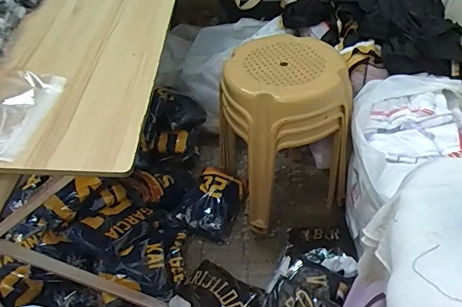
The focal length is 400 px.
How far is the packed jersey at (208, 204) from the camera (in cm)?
132.6
